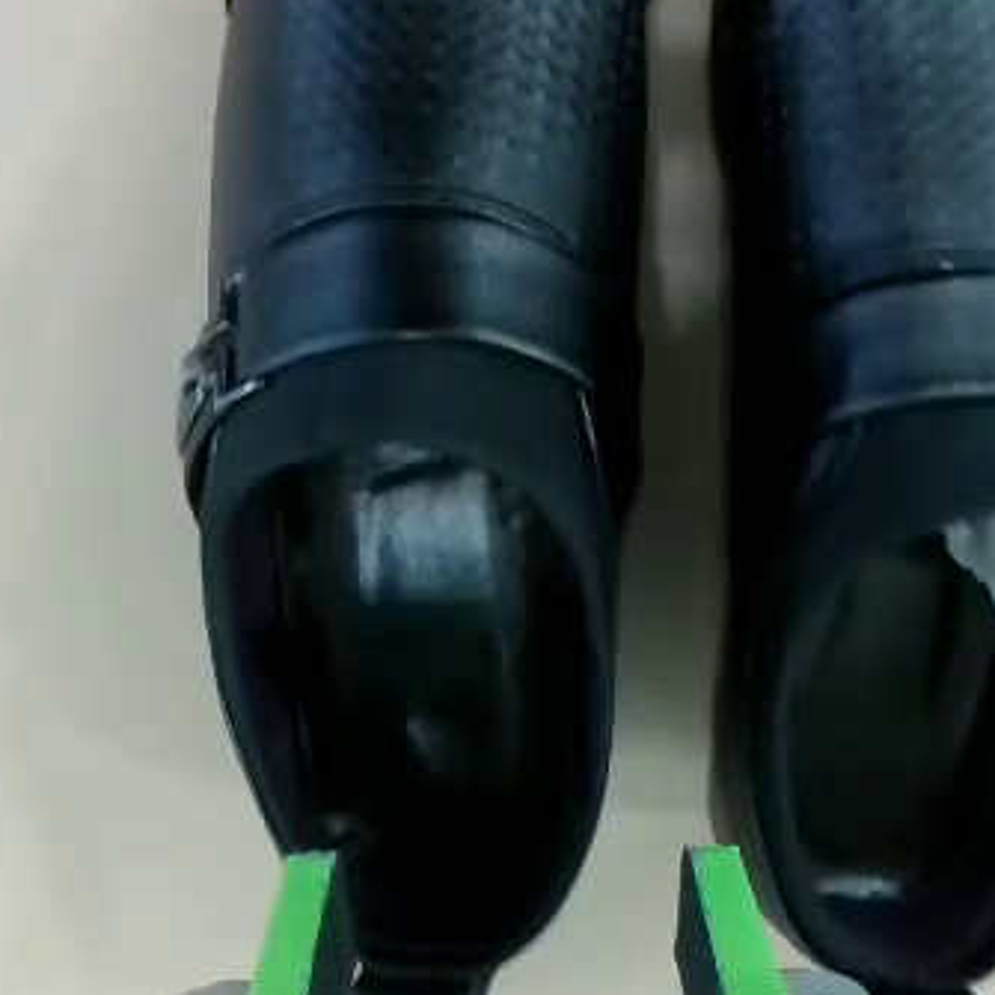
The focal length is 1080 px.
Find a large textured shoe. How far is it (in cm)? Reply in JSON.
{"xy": [414, 417], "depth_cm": 14.7}
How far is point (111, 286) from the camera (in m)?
0.23
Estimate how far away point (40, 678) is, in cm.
27.3
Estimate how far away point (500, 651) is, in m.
0.17
